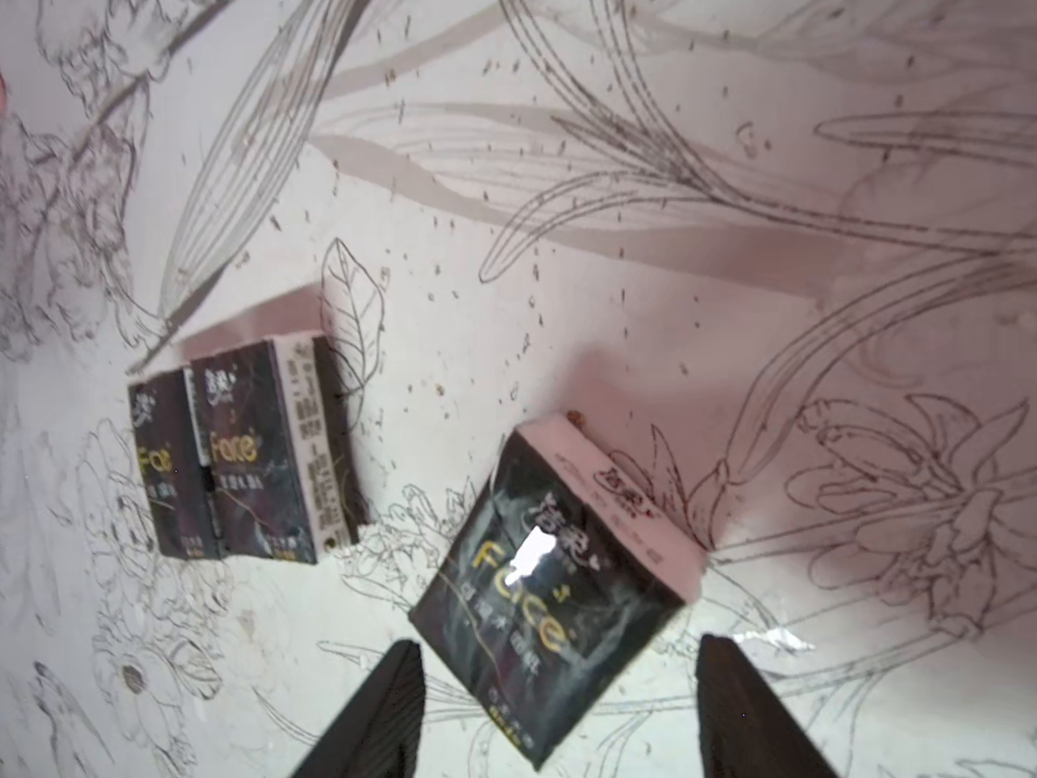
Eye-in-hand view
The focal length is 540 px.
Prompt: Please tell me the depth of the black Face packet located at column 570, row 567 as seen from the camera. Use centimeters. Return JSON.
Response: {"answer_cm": 11.0}

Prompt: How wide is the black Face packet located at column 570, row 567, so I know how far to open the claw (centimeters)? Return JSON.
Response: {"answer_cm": 5.8}

